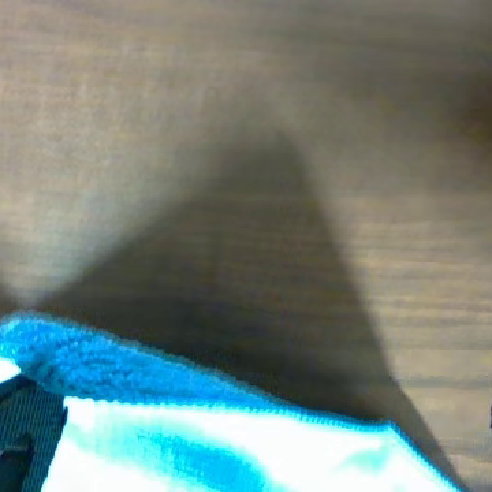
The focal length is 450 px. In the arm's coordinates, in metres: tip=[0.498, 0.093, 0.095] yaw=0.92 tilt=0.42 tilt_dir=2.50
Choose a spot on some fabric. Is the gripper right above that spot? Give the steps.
Fabric: at (172, 429)
Spot straight below the gripper: (278, 320)
Error right in the picture ≈ -0.047 m
Error up in the picture ≈ -0.049 m
Picture right, in the arm's axes = (cos(yaw), sin(yaw)) = (cos(0.92), sin(0.92)) = (0.606, 0.796)
Picture up, in the arm's axes = (-sin(yaw), cos(yaw)) = (-0.796, 0.606)
Move = error right × picture right + error up × picture up = -0.047 × (0.606, 0.796) + (-0.049) × (-0.796, 0.606) = (0.011, -0.067) m
Target = tip + move = (0.498, 0.093) + (0.011, -0.067) = (0.509, 0.026) m
Distance to move = √(0.011² + (-0.067)²) = 0.068 m
Lined up (within 0.02 m)? 0.068 ≥ 0.02, so no
